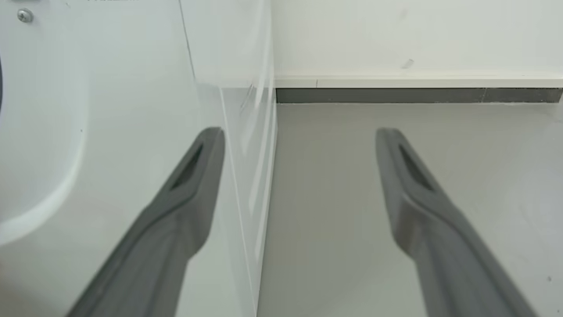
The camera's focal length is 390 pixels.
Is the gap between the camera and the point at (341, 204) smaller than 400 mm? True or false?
False.
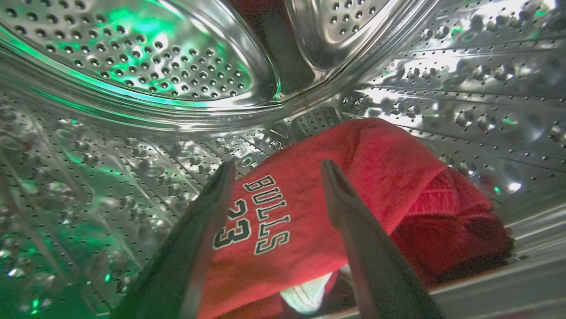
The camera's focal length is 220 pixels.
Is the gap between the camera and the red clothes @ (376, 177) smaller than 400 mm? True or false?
True.
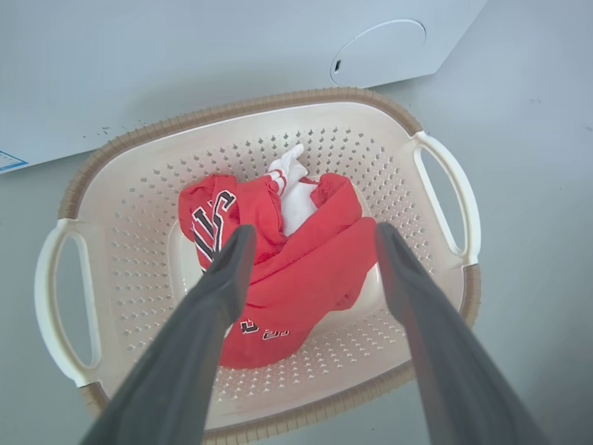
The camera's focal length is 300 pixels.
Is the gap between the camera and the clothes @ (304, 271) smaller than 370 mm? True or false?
True.
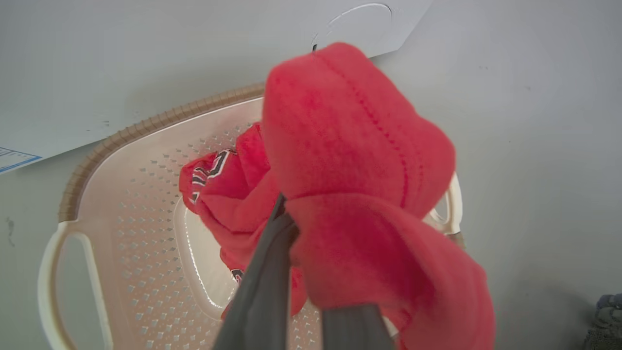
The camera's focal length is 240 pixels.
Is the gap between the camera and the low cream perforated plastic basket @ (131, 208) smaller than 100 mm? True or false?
False.
